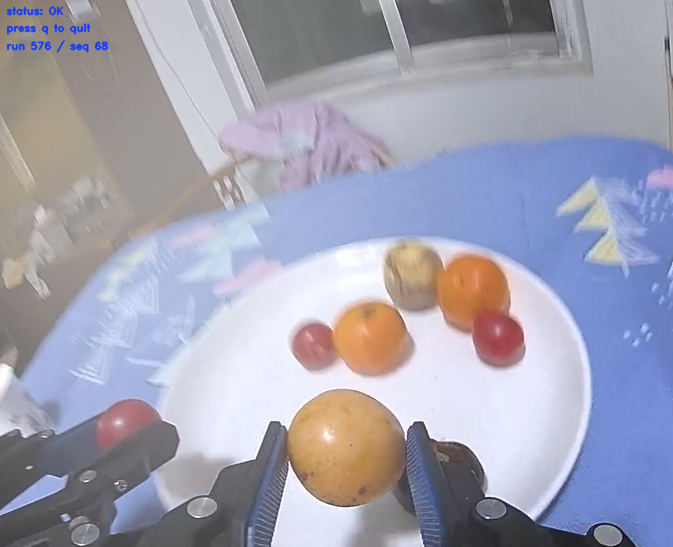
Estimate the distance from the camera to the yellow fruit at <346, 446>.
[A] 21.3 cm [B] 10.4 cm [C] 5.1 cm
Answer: B
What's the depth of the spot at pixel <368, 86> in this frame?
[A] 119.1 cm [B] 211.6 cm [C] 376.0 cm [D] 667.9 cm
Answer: A
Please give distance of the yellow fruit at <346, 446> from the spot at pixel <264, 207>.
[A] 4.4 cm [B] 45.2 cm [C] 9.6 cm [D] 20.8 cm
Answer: B
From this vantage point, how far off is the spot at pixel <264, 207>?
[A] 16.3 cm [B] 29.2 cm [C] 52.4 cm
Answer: C
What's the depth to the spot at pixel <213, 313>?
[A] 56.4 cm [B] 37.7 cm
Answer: B
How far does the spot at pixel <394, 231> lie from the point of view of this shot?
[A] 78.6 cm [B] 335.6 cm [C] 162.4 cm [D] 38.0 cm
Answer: D
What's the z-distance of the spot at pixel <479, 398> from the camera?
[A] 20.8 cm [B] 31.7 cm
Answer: A
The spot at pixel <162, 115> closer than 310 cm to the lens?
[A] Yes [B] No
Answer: A
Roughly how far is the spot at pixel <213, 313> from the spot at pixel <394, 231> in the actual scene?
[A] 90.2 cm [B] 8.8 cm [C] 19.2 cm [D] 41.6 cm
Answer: C
